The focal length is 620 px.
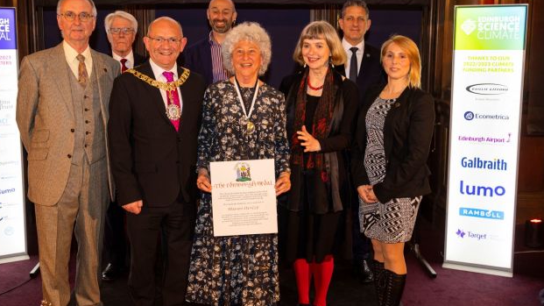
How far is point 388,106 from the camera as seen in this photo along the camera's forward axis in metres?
3.19

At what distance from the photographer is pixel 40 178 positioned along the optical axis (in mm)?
3072

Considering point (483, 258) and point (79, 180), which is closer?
point (79, 180)

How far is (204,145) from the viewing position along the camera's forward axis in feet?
10.1

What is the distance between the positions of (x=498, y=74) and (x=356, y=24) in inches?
41.9

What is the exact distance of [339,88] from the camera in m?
3.26

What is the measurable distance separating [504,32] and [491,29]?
8cm

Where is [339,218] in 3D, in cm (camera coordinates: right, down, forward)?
(36, 35, 336)

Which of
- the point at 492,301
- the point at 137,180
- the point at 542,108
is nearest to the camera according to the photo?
the point at 137,180

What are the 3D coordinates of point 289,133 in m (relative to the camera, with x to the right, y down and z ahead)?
(0.09, -0.10, 3.26)

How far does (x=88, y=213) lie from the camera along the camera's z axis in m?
3.20

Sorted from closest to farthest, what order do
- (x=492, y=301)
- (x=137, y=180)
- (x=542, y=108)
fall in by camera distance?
(x=137, y=180)
(x=492, y=301)
(x=542, y=108)

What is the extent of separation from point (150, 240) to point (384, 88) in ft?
4.78

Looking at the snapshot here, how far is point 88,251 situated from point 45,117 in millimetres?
748

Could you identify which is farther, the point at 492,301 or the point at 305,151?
the point at 492,301

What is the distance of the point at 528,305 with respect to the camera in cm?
400

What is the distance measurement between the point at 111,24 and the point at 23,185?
1459 mm

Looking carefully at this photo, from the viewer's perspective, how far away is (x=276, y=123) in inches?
123

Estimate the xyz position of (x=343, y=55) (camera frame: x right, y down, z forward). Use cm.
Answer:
(37, -50, 323)

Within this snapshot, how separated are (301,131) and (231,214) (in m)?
0.56

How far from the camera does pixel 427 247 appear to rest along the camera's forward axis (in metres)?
5.20

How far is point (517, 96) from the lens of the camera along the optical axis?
14.5ft

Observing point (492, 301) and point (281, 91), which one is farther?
point (492, 301)
